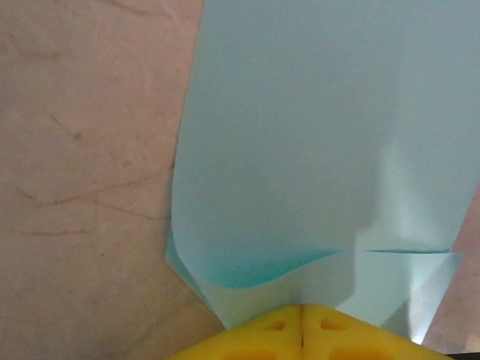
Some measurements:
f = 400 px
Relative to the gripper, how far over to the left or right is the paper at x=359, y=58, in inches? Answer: right by 0.5 in
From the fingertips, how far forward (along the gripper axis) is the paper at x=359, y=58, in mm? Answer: 18 mm
